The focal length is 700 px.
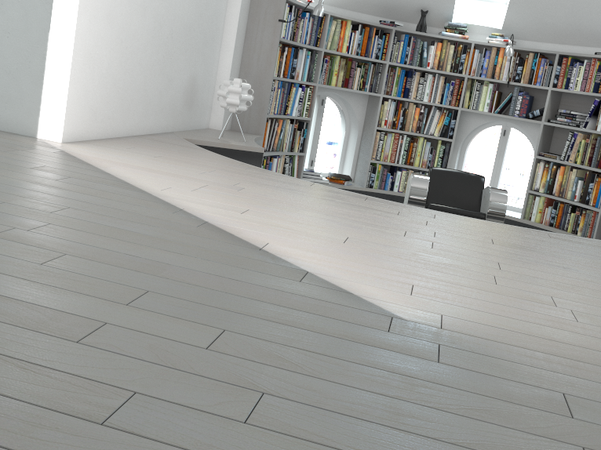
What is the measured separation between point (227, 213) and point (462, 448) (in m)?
1.80

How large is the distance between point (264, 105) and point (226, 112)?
1.28 ft

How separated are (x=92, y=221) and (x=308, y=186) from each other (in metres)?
1.84

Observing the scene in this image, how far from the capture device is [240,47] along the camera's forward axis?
660 cm

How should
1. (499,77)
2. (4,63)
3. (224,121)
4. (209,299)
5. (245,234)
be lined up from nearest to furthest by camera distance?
1. (209,299)
2. (245,234)
3. (4,63)
4. (224,121)
5. (499,77)

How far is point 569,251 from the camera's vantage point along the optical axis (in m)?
3.46

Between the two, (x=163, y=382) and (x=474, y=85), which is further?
(x=474, y=85)

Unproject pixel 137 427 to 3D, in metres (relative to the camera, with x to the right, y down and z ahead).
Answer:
(-0.27, 0.33, 1.17)

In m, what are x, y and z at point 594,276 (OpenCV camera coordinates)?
(1.24, 0.21, 2.98)

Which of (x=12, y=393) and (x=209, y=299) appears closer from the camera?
(x=12, y=393)

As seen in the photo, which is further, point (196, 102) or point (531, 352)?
point (196, 102)

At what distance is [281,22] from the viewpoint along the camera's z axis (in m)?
6.55

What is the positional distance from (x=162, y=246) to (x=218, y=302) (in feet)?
1.66

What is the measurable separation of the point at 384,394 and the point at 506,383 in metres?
0.35

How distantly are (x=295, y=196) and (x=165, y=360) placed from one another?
89.4 inches

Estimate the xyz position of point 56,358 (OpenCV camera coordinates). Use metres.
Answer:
(-0.47, 0.26, 1.36)

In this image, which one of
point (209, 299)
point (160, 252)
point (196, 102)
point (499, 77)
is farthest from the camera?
point (499, 77)

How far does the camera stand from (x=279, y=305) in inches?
74.8

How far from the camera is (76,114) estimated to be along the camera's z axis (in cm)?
418

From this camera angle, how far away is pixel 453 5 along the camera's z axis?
7.81 meters

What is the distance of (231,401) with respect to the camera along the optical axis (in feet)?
4.32

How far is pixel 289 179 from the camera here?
13.9 ft

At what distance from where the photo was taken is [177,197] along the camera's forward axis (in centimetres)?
308
